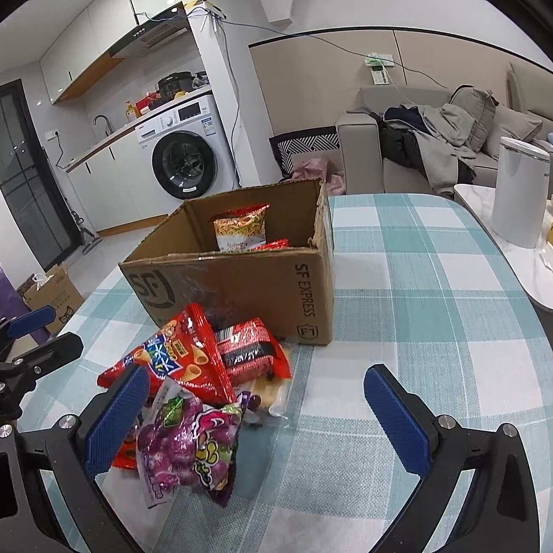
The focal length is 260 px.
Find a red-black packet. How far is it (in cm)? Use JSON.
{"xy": [248, 352], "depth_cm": 20.6}
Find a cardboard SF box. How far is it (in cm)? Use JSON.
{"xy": [244, 280], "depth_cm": 21.1}
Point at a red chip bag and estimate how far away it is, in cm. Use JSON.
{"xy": [177, 353], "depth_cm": 19.5}
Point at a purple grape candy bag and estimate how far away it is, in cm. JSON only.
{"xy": [189, 443], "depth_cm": 14.3}
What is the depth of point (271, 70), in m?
1.923
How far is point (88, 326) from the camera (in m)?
0.386
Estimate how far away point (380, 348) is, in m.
0.225
